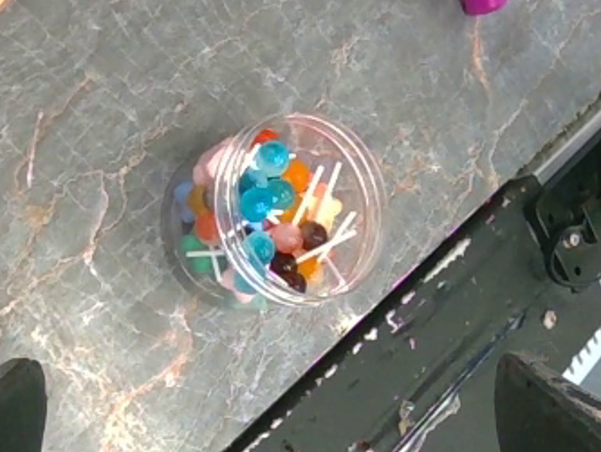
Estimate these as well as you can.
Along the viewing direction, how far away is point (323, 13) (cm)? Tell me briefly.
The depth of point (323, 13) is 43.0 centimetres.

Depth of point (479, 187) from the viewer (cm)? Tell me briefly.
In this image, the depth of point (479, 187) is roughly 47.9 centimetres.

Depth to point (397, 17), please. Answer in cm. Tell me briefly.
From where the picture was taken, point (397, 17) is about 46.1 centimetres away.

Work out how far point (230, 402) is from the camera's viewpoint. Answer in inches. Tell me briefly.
The estimated depth of point (230, 402) from the camera is 14.3 inches.

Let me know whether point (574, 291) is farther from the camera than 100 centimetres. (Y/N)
N.

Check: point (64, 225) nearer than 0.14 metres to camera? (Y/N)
N.

